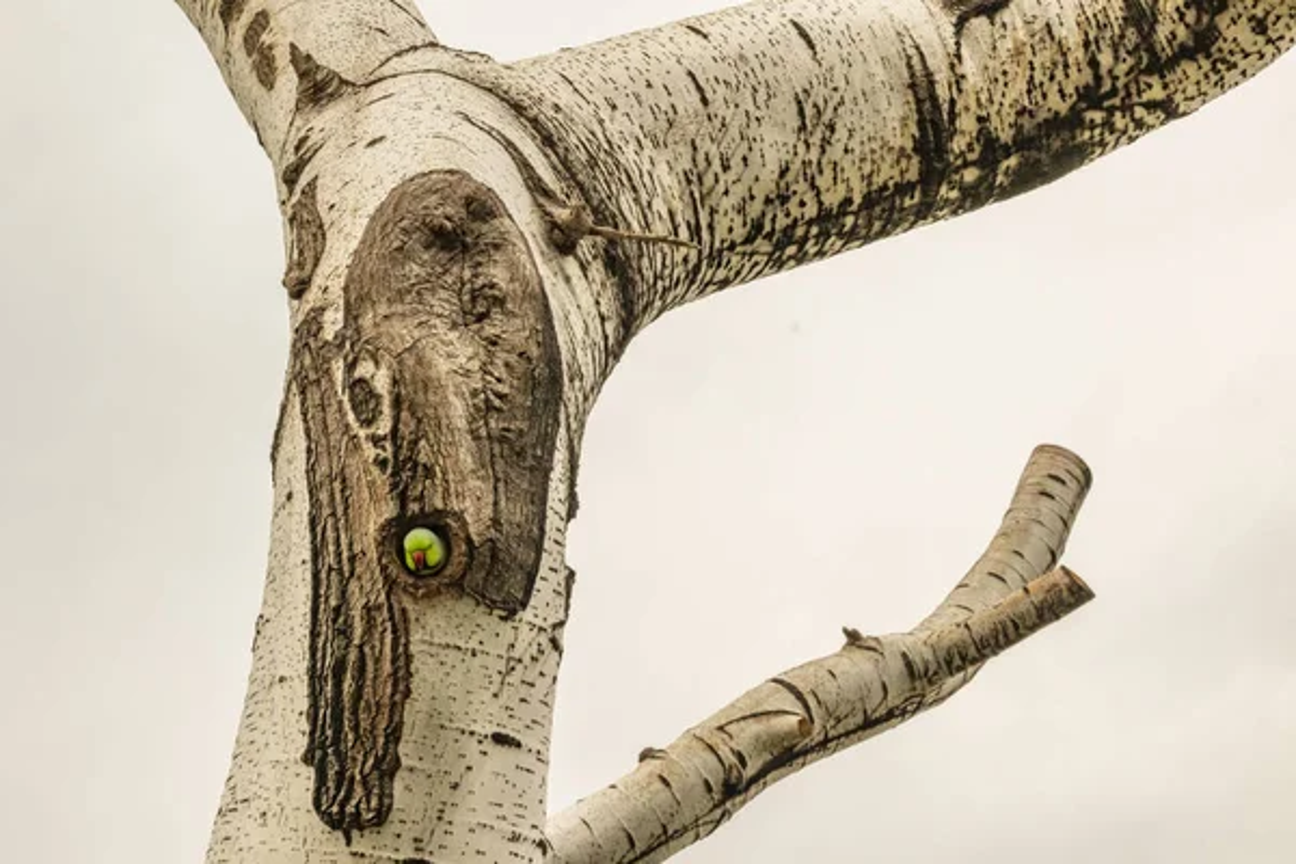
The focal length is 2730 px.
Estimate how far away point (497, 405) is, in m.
2.712
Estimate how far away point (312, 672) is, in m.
2.638
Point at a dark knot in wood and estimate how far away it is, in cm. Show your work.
Location: (415, 459)
Edge pixels: (344, 828), (474, 180)
Span in pixels = √((474 - 344)² + (828 - 180)²) = 661 px
True span ≈ 65.0 cm
Depth = focal length · true span / span in pixels = 2730 · 65.0 / 661 = 268.5 cm
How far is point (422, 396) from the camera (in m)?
2.672
